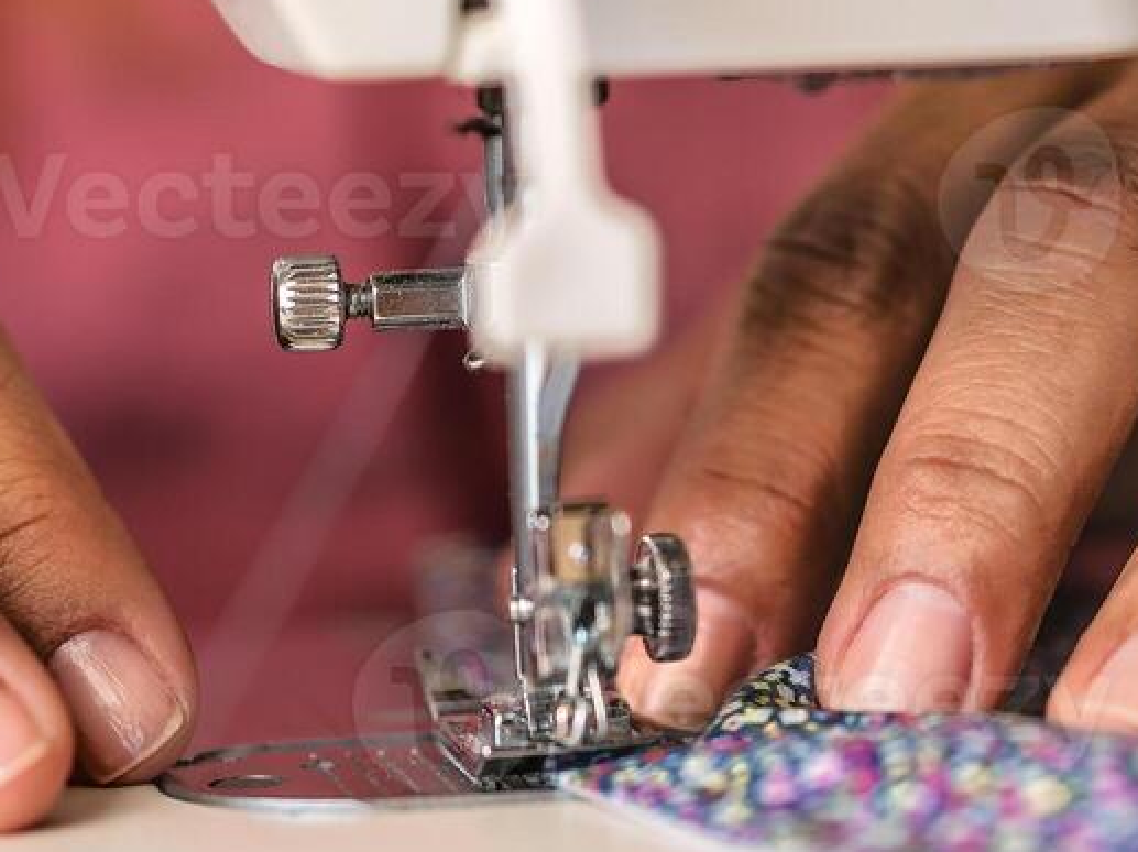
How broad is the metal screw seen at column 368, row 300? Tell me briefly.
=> Roughly 8 millimeters.
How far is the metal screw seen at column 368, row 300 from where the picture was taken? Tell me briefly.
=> Close to 458 millimeters.
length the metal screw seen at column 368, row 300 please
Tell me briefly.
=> Around 20 millimeters, longest side.
